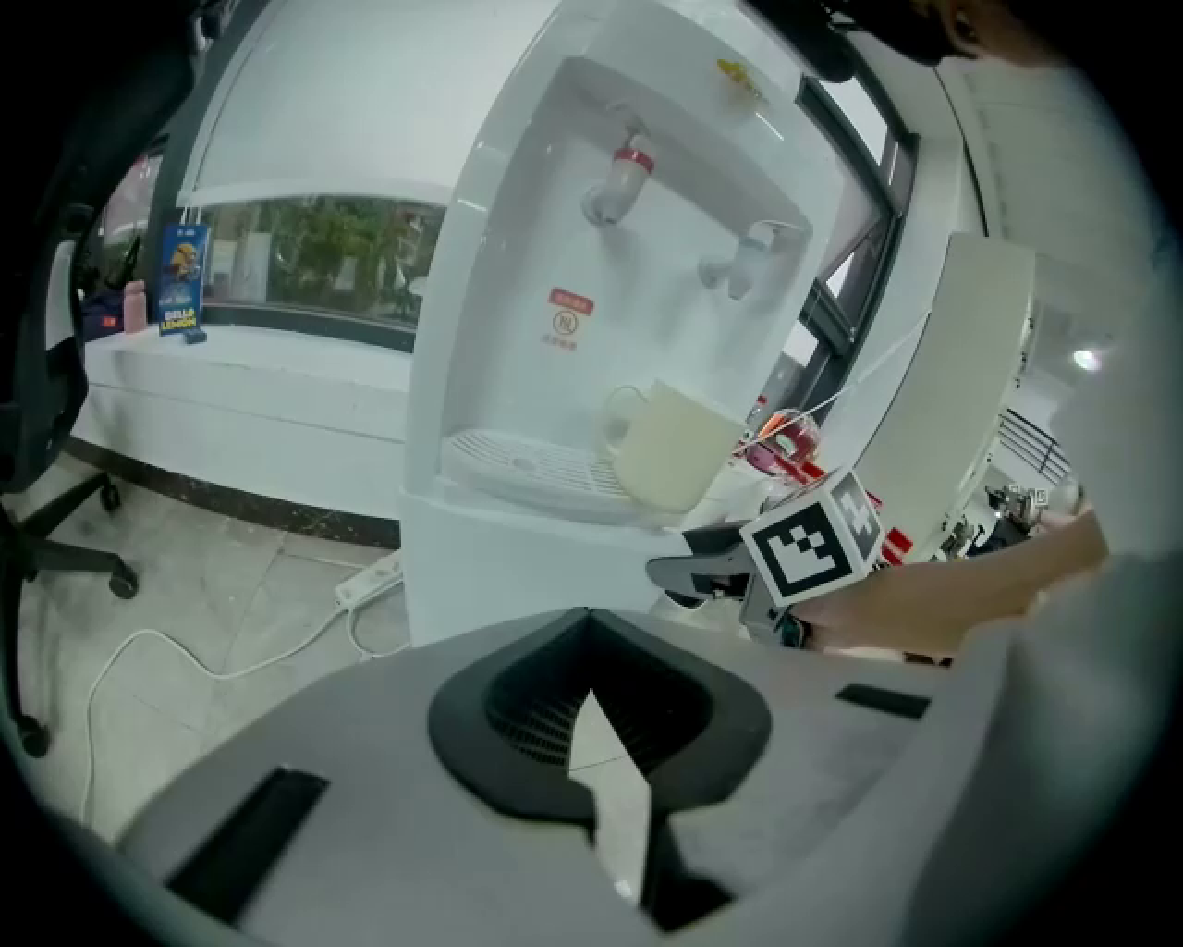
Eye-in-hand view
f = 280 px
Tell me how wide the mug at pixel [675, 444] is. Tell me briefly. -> Somewhere near 102 mm.
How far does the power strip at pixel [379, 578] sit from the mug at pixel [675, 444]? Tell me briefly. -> Approximately 593 mm.
